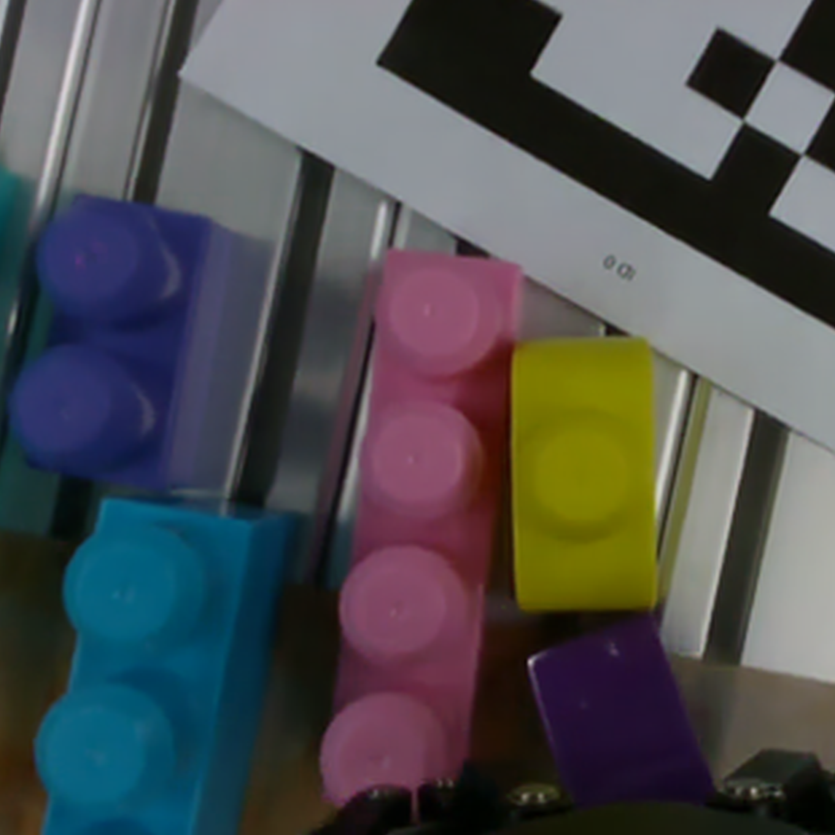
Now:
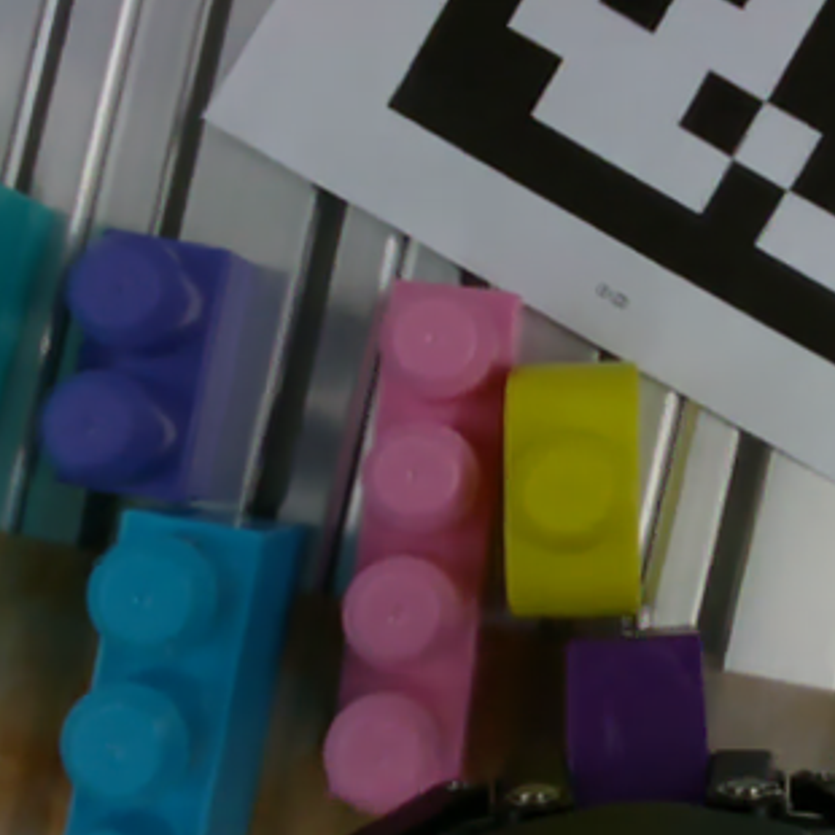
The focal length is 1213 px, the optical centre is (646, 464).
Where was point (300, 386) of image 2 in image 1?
[287, 366]
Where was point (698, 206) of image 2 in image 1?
[708, 171]
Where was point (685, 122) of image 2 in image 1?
[692, 82]
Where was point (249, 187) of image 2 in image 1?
[228, 150]
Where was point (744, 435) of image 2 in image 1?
[760, 415]
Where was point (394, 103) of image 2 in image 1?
[383, 60]
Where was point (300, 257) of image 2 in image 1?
[285, 226]
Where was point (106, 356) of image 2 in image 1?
[79, 330]
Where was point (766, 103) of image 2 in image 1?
[777, 62]
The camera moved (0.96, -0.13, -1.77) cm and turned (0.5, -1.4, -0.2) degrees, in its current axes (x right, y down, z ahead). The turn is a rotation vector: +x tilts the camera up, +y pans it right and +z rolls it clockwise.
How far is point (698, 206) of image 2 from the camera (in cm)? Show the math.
In image 1: (708, 171)
Lens distortion: small
Corrected for the turn = (708, 171) rotated by (-0.5, 1.4, 0.2) degrees = (739, 182)
Parallax in x = 739 - 698 = 41 px
Pixels from centre = 739 - 646 = 93 px
Depth = (focal length * move right - pixels from centre * move ahead) / parallax = (1213 * 0.96 - 93 * (-1.77)) / 41 = (1164.48 - (-164.61)) / 41 = 1329.09 / 41 = 32.4 cm
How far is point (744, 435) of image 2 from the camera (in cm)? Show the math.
In image 1: (760, 415)
Lens distortion: small
Corrected for the turn = (760, 415) rotated by (-0.5, 1.4, 0.2) degrees = (790, 426)
Parallax in x = 790 - 744 = 46 px
Pixels from centre = 790 - 646 = 144 px
Depth = (focal length * move right - pixels from centre * move ahead) / parallax = (1213 * 0.96 - 144 * (-1.77)) / 46 = (1164.48 - (-254.88)) / 46 = 1419.36 / 46 = 30.9 cm
